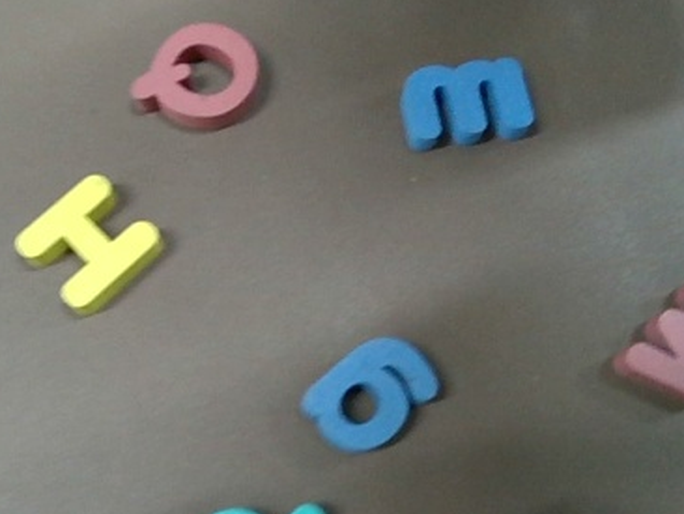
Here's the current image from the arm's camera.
Compared to 4 cm, is the blue letter at (438, 92) wider? Yes or no?
No
What's the biggest dimension of the blue letter at (438, 92)? No need to be exact.
Physically, the blue letter at (438, 92) is about 4 cm in length.
